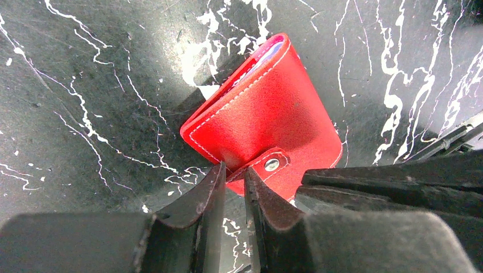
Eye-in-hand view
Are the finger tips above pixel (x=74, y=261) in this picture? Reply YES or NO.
YES.
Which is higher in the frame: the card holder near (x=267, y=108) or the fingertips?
The card holder near (x=267, y=108) is higher in the frame.
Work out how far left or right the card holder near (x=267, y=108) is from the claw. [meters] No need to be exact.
Around 0.02 meters to the right.
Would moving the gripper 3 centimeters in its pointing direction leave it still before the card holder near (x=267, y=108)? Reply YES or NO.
NO
